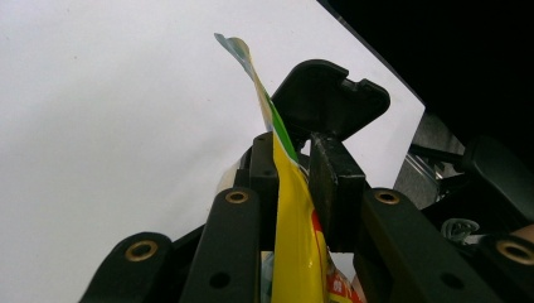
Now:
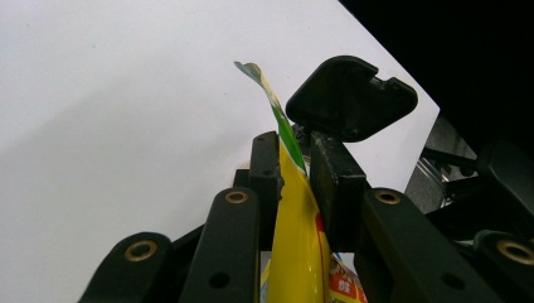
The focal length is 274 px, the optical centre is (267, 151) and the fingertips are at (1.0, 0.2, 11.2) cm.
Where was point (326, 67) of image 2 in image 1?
[298, 71]
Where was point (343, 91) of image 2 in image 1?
[317, 94]
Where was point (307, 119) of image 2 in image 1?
[287, 122]
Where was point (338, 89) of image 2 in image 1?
[312, 91]
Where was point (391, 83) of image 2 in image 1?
[362, 85]
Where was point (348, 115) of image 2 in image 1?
[327, 117]
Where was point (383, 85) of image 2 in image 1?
[355, 86]
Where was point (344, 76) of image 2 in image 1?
[316, 79]
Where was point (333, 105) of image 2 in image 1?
[309, 108]
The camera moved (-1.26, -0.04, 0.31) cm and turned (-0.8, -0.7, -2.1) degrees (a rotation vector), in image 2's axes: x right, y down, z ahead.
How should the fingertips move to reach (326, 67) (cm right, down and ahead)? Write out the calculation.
In image 1: (298, 71)
Lens distortion: small
Without the rotation = (298, 71) rotated by (0.8, 0.7, 2.1) degrees = (305, 68)
Shift in x = 305 - 326 = -21 px
Pixels from centre = 305 - 267 = 38 px
Depth = (focal length · move right - pixels from centre · move ahead) / shift = (274 · (-1.26) - 38 · 0.31) / (-21) = (-345.24 - 11.78) / (-21) = -357.02 / (-21) = 17.0 cm
Right of the camera = (x - centre x) · depth / focal length = (326 - 267) · 17.0 / 274 = 3.7 cm
Down from the camera = (y - centre y) · depth / focal length = (67 - 151) · 17.0 / 274 = -5.2 cm
Offset = (right, down, depth) - fingertips = (3.7, -5.2, 17.0) - (1.0, 0.2, 11.2) = (2.7, -5.4, 5.8) cm
Is that point where the fingertips would close? no
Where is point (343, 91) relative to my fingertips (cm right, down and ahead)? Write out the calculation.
In image 1: (317, 94)
Lens distortion: small
Without the rotation = (317, 94) rotated by (0.8, 0.7, 2.1) degrees = (323, 92)
Shift in x = 323 - 343 = -20 px
Pixels from centre = 323 - 267 = 56 px
Depth = (focal length · move right - pixels from centre · move ahead) / shift = (274 · (-1.26) - 56 · 0.31) / (-20) = (-345.24 - 17.36) / (-20) = -362.6 / (-20) = 18.1 cm
Right of the camera = (x - centre x) · depth / focal length = (343 - 267) · 18.1 / 274 = 5.0 cm
Down from the camera = (y - centre y) · depth / focal length = (91 - 151) · 18.1 / 274 = -4.0 cm
Offset = (right, down, depth) - fingertips = (5.0, -4.0, 18.1) - (1.0, 0.2, 11.2) = (4.0, -4.2, 6.9) cm
Is that point where the fingertips would close? no
